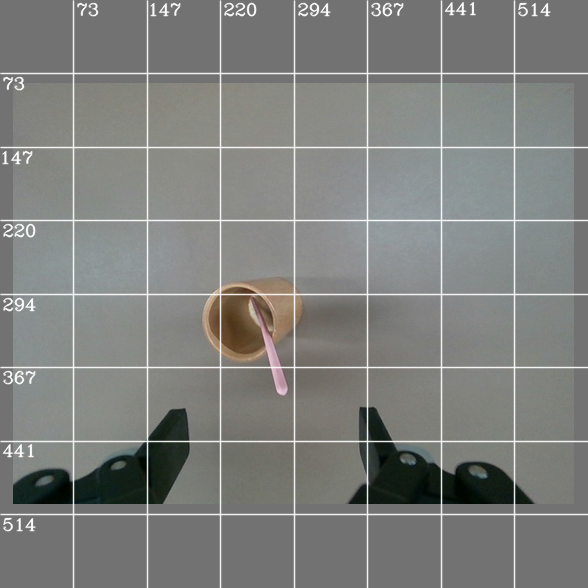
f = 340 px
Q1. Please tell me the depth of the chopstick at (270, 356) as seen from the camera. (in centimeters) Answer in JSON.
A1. {"estimate_cm": 31.3}

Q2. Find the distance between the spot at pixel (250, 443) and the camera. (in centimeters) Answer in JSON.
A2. {"estimate_cm": 50.1}

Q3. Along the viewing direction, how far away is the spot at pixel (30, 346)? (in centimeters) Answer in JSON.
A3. {"estimate_cm": 56.6}

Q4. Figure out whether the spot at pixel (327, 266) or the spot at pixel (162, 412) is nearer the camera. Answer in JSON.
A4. {"estimate": "spot at pixel (327, 266)"}

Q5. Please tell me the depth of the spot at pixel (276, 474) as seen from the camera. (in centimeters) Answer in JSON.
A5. {"estimate_cm": 49.8}

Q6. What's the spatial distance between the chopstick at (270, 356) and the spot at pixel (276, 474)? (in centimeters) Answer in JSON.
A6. {"estimate_cm": 27.9}

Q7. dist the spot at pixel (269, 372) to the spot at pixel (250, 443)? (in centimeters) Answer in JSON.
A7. {"estimate_cm": 11.6}

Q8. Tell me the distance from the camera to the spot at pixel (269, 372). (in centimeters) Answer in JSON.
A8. {"estimate_cm": 48.3}

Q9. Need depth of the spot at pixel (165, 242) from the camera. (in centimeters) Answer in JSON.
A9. {"estimate_cm": 49.4}

